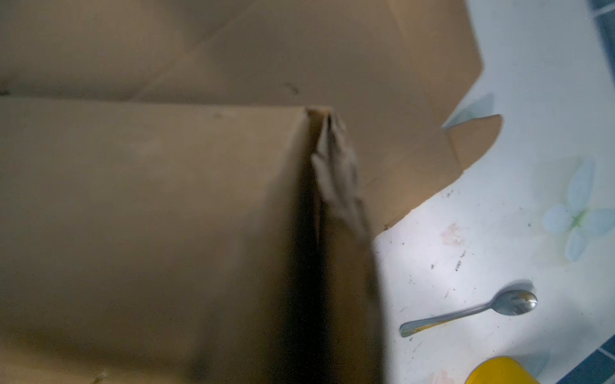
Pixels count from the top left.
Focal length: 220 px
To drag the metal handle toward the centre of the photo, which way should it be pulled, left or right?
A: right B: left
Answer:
B
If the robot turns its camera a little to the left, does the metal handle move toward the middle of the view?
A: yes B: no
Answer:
B
